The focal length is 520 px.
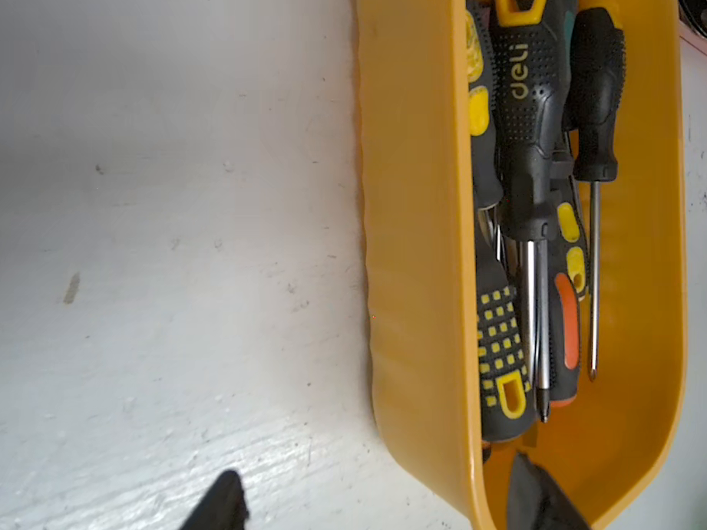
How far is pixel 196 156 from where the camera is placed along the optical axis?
0.164m

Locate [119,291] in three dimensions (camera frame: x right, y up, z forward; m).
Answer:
(-0.067, -0.006, 0.155)

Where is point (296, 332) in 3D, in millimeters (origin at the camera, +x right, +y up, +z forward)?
(-20, -22, 193)

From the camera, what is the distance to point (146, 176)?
0.156 m

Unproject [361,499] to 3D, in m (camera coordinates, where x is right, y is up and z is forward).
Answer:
(0.004, -0.086, 0.220)

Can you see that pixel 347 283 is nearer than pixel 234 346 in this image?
No

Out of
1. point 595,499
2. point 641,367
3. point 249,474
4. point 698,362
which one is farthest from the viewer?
point 698,362

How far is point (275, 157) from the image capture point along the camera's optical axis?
0.181m

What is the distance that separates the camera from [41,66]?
0.449 ft

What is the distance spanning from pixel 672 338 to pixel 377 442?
0.148 m

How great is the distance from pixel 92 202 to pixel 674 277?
244 mm

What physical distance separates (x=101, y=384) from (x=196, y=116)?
0.079 m

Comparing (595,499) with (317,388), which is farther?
(595,499)

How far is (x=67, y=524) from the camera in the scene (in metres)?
0.154

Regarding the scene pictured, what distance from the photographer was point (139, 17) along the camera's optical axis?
0.149 meters

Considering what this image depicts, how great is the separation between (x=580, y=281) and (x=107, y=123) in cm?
21.9

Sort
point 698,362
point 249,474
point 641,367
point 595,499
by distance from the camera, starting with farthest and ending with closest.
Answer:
point 698,362 → point 641,367 → point 595,499 → point 249,474

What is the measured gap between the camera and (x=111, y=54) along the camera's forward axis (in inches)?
5.76

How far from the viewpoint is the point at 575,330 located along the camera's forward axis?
23.7cm

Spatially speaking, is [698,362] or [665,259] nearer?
[665,259]

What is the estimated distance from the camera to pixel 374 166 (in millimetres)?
189

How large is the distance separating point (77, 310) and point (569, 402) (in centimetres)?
20.6

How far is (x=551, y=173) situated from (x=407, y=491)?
141 millimetres
